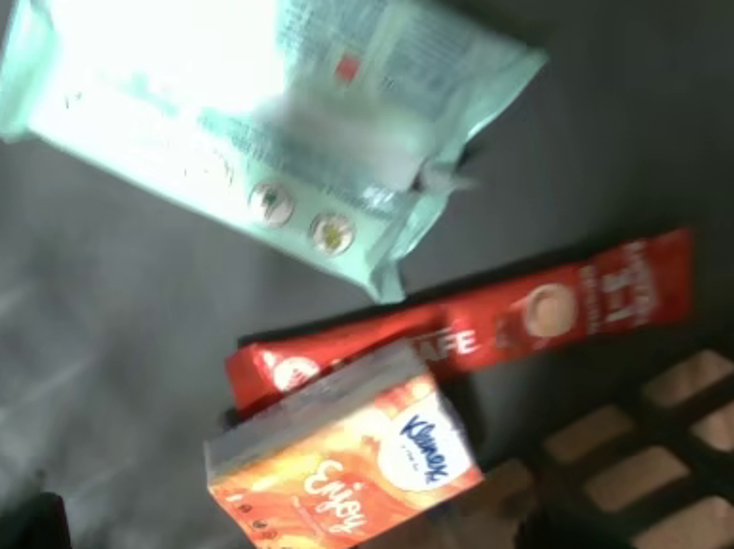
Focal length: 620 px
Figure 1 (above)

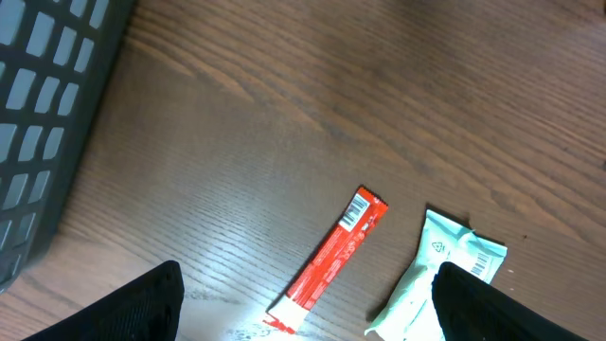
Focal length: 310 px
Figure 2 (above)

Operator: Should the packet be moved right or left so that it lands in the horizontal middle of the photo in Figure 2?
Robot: left
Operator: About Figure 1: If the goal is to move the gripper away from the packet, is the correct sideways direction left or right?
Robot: left
